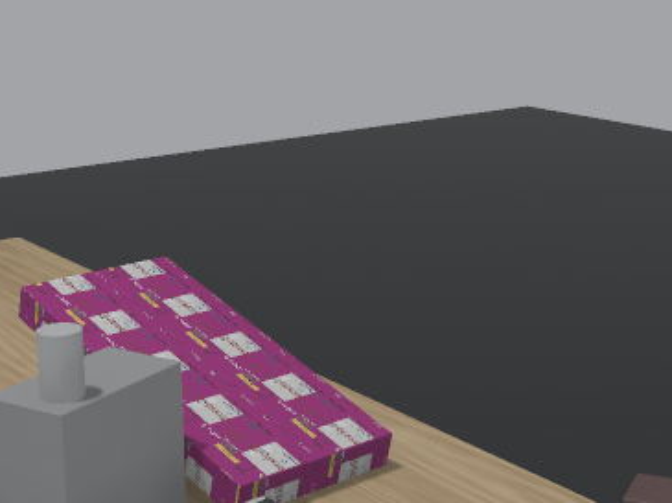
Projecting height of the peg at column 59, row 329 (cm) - 3.3 cm
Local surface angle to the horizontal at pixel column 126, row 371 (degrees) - 0°
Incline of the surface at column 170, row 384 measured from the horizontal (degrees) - 90°
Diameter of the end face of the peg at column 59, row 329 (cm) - 2.2 cm
